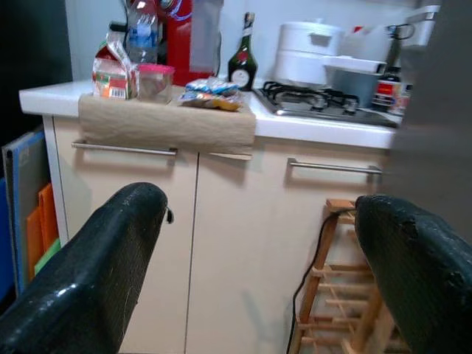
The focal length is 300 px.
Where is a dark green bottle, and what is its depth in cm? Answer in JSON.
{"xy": [241, 66], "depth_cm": 93.8}
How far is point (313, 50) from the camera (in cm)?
82.9
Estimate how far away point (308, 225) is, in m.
0.70
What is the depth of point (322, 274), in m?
0.73
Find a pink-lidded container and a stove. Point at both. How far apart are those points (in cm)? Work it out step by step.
Pink-lidded container: pixel (156, 77), depth ≈ 58.2 cm
Stove: pixel (284, 99), depth ≈ 74.3 cm
Gap in the image plane ≈ 27.5 cm
Depth gap = 74.3 − 58.2 = 16.1 cm
Total distance = √(gap in the image plane² + depth gap²) = √(27.5² + 16.1²) = 31.9 cm
